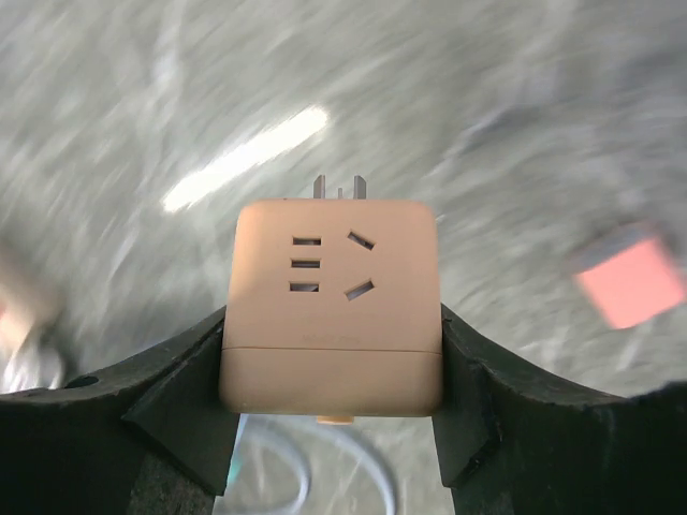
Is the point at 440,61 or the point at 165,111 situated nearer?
the point at 440,61

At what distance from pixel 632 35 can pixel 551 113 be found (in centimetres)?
4.9

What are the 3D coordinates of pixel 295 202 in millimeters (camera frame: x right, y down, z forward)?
(-15, -15, 116)

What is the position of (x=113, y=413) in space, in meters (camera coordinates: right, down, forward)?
(-0.037, 0.024, 0.065)

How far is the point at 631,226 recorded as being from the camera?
234 millimetres

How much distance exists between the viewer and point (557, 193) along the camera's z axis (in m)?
0.239

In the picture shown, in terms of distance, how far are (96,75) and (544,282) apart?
0.314m

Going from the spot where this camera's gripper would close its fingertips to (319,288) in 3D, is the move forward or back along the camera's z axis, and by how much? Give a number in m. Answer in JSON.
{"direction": "back", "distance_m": 0.043}

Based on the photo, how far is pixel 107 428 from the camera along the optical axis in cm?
6.3

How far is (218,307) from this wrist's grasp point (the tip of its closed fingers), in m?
0.193

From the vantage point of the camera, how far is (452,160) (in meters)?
0.245

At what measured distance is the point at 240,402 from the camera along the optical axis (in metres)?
0.100

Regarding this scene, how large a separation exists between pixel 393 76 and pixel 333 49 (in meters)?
0.037

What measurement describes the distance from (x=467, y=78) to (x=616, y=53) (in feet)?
0.239

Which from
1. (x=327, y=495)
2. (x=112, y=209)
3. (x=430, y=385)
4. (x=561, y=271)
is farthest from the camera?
(x=327, y=495)

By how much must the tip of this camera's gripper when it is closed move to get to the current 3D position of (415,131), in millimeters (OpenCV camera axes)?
(42, -90, 94)

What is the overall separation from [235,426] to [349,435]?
0.231 meters

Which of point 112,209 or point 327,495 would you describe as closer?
point 112,209

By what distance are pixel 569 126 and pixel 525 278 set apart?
0.301 ft

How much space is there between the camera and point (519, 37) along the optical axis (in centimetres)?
21.6

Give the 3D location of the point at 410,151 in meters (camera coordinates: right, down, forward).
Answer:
(0.035, -0.061, 0.248)

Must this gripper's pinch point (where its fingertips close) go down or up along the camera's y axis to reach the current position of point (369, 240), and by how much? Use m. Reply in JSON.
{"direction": "up", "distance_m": 0.022}

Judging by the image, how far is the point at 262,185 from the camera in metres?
0.274

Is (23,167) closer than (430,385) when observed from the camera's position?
No

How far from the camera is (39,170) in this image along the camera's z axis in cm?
30.4

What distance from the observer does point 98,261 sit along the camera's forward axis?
1.063 ft

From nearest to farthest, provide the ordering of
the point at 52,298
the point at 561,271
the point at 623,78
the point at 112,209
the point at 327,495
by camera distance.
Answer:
the point at 623,78 → the point at 561,271 → the point at 112,209 → the point at 52,298 → the point at 327,495
